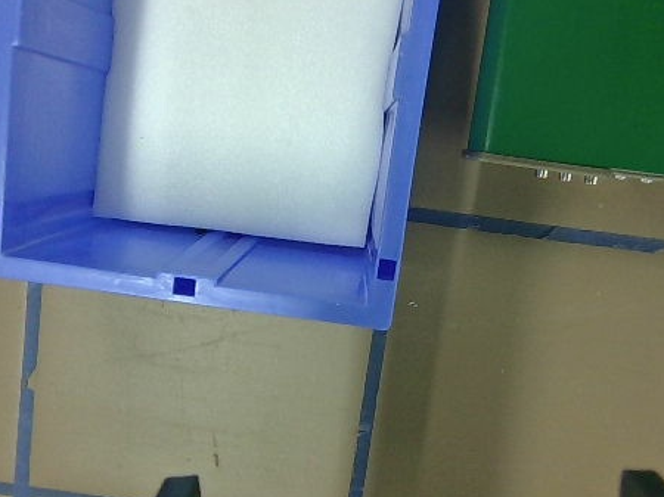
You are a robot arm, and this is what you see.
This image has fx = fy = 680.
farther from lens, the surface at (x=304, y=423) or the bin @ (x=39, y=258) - The surface at (x=304, y=423).
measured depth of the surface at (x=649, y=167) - 37.8 cm.
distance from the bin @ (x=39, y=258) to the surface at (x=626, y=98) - 32.3 cm.
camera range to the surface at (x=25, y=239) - 36.0 cm.
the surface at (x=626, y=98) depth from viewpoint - 37.4 cm.
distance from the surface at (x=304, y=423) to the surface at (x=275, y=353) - 5.7 cm.
